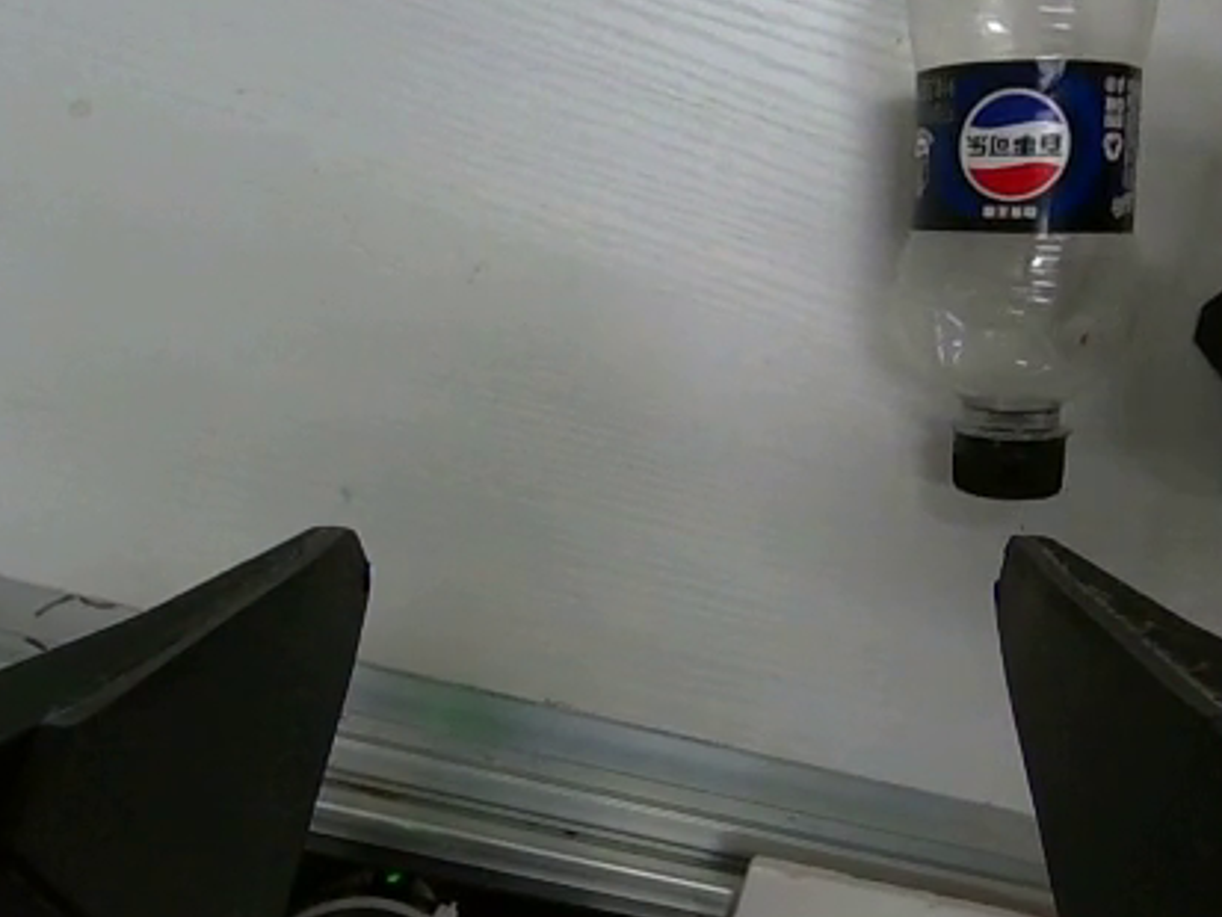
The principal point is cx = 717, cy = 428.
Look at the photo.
Write the position of the blue label relative to the camera as x, y, z, in millimeters, using the axes x right, y down, z forward.
Answer: (73, -67, 274)
